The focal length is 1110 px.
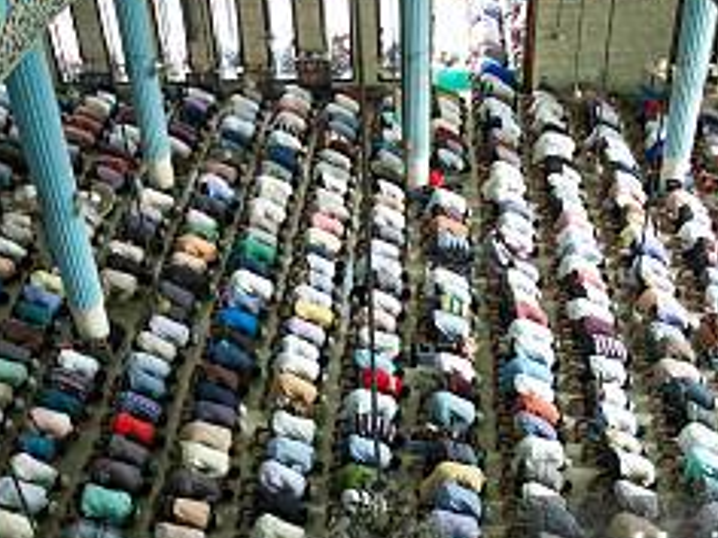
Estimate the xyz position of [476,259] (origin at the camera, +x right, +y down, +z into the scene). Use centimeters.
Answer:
(134, -8, 1286)

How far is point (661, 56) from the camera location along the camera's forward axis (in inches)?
620

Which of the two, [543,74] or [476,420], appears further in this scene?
[543,74]

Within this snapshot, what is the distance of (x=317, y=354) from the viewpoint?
11.1 meters

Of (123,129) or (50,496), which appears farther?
(123,129)

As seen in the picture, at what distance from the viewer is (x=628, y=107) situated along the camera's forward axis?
52.4 ft

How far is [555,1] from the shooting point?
50.5 ft

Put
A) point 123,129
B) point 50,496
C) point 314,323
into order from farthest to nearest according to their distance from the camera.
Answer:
point 123,129, point 314,323, point 50,496

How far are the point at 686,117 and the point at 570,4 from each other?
9.39 ft

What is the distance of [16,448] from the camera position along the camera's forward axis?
10026mm

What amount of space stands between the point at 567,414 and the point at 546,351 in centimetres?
70

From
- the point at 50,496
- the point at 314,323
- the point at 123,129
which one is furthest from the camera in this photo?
the point at 123,129

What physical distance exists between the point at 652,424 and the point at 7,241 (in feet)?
23.5

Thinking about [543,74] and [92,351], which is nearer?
[92,351]

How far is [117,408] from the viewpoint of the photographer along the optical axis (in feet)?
34.0

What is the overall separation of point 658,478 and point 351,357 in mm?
3208

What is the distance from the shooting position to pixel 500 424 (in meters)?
10.7

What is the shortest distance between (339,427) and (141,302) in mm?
3078

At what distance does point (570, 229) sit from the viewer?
501 inches

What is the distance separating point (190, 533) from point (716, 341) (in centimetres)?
593

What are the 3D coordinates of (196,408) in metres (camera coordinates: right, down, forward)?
(-1.52, 1.32, 10.33)

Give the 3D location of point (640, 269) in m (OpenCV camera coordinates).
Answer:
(3.07, 0.02, 12.23)

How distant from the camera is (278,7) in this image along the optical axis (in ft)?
52.1
